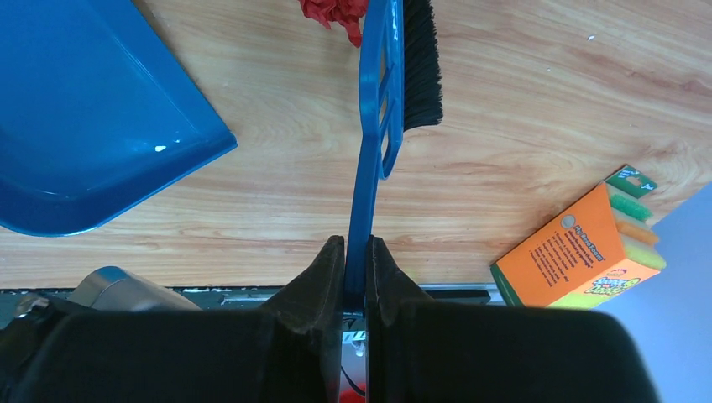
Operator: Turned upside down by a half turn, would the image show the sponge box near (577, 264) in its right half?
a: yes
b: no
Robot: b
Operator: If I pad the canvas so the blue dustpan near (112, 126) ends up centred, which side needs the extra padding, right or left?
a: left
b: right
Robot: a
